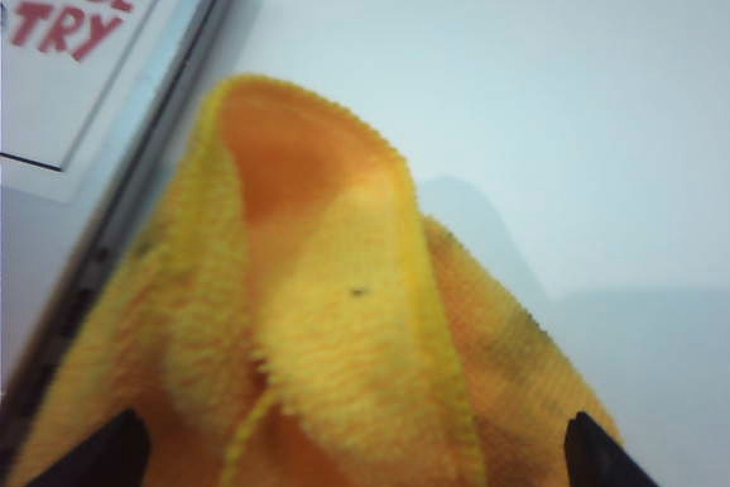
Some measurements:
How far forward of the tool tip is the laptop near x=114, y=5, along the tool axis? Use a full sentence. Measured along the approach axis, the fingertips are short of the laptop near x=114, y=5 by 126 millimetres.
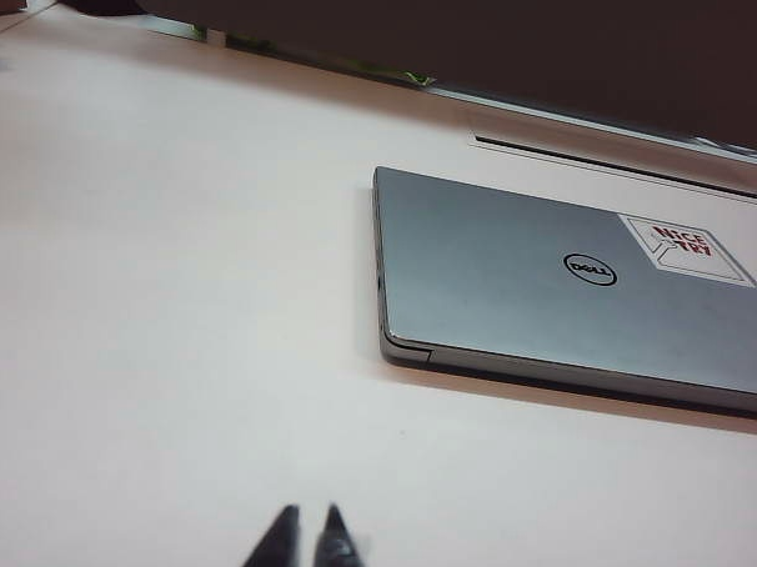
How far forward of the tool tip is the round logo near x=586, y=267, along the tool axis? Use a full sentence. Measured along the approach axis, the fingertips are short of the round logo near x=586, y=267 by 328 millimetres.
